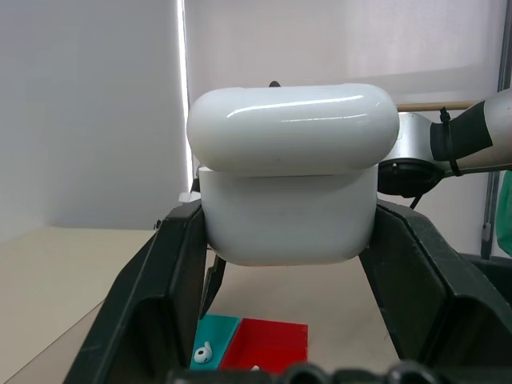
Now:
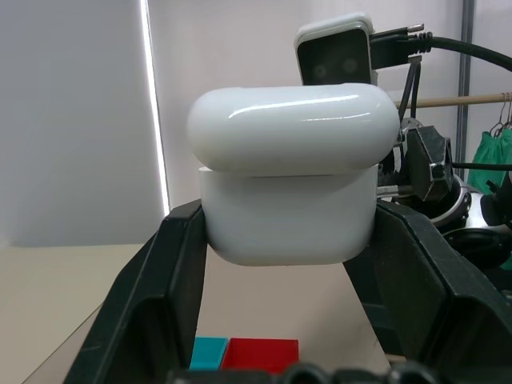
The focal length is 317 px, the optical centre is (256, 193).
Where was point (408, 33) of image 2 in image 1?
moved
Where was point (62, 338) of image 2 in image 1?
[85, 308]
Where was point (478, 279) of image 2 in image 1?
on the gripper
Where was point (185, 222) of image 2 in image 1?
on the gripper
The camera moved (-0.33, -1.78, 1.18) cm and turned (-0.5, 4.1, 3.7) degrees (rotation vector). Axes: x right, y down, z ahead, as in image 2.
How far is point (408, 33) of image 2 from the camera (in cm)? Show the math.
Same point in image 1: it moved, so can't triangulate
Depth by eye ~ 17.6 cm
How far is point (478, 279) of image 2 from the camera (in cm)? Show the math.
Same point in image 1: it moves with the camera, so can't triangulate
Depth by eye ~ 6.1 cm
